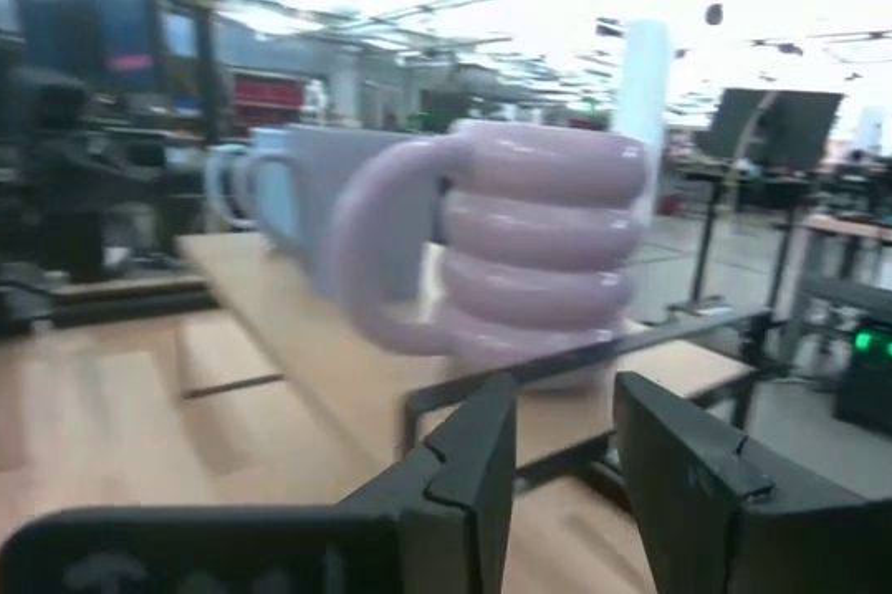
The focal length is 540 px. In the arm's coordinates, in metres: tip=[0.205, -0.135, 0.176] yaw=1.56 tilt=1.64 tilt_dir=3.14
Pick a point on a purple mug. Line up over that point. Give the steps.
Purple mug: pixel (537, 247)
Where the gripper would land: below the picture
Gap right in the picture ≈ -0.003 m
Gap up in the picture ≈ 0.104 m
Picture right, in the arm's axes = (cos(yaw), sin(yaw)) = (cos(1.56), sin(1.56)) = (0.011, 1.000)
Picture up, in the arm's axes = (-sin(yaw), cos(yaw)) = (-1.000, 0.011)
Move = gap right × picture right + gap up × picture up = -0.003 × (0.011, 1.000) + 0.104 × (-1.000, 0.011) = (-0.104, -0.002) m
Goal = tip + move = (0.205, -0.135) + (-0.104, -0.002) = (0.101, -0.137) m
Distance to move = √((-0.104)² + (-0.002)²) = 0.104 m
Lined up before moving (within 0.02 m)? 0.104 ≥ 0.02, so no
